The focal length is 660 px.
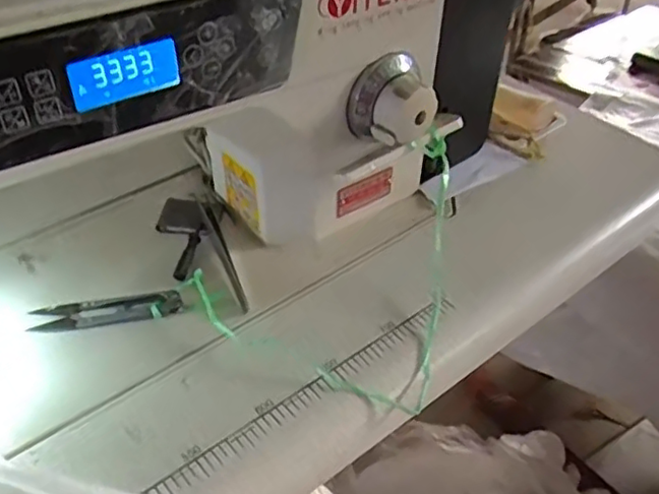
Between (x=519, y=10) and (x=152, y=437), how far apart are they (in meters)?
1.288

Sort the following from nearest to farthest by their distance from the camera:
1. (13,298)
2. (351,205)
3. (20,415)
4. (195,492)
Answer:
1. (195,492)
2. (20,415)
3. (13,298)
4. (351,205)

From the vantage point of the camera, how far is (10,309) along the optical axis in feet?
1.438

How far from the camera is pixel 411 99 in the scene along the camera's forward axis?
42.6 centimetres

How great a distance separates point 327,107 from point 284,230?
10.2 centimetres

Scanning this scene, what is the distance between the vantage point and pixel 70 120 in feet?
1.071

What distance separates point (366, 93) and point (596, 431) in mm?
859

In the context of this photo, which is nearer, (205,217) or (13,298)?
(13,298)

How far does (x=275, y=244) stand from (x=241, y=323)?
78mm

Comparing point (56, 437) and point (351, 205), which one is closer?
point (56, 437)

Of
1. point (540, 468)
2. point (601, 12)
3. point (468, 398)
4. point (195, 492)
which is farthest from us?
point (601, 12)

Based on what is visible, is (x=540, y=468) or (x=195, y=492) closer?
(x=195, y=492)

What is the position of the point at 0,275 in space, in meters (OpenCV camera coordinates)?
(-0.229, 0.020, 0.460)

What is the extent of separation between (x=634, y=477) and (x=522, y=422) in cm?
17.8

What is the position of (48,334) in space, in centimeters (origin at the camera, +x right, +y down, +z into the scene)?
(-18.2, 5.7, 42.6)

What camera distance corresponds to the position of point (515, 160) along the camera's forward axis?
0.546 meters

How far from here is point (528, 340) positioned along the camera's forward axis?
815 millimetres

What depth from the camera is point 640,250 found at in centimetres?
69.3

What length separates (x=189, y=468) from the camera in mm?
362

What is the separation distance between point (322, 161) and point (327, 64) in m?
0.067

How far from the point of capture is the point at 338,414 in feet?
1.303

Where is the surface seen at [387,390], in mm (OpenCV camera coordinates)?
(36, 89, 408)

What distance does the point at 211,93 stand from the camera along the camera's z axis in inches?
14.38
